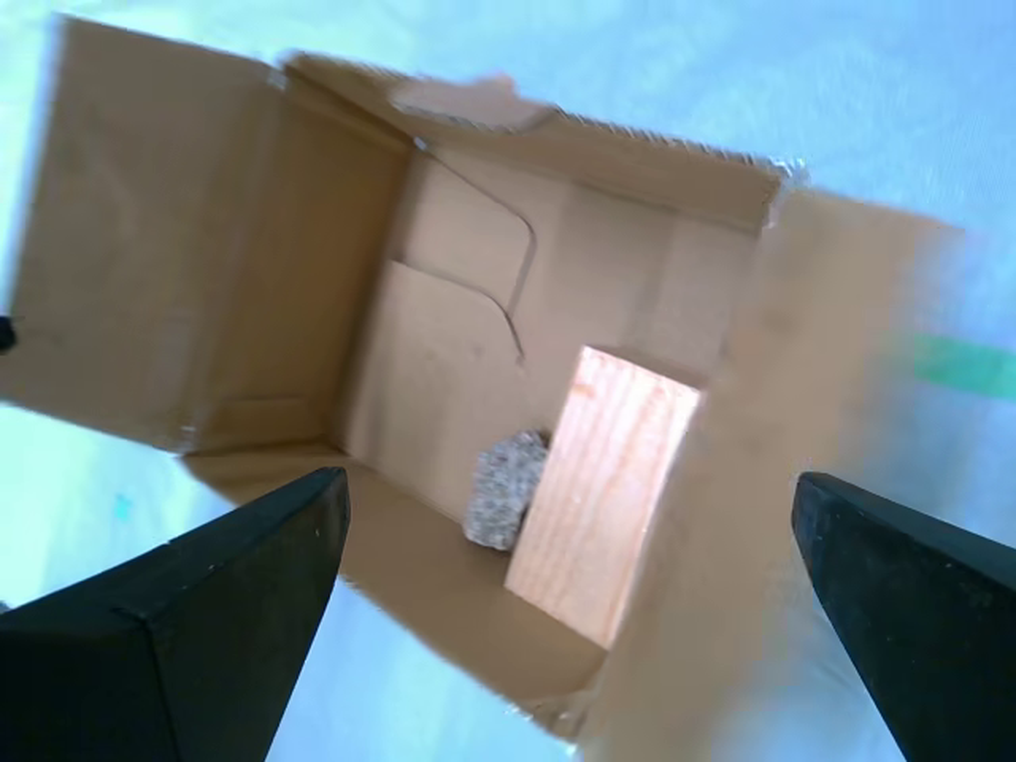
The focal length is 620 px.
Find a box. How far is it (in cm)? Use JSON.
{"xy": [297, 265], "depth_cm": 32.5}
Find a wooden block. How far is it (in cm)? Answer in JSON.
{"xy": [626, 416], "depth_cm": 26.3}
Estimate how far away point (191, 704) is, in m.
0.064
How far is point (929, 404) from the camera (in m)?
0.255
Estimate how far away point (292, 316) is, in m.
0.334
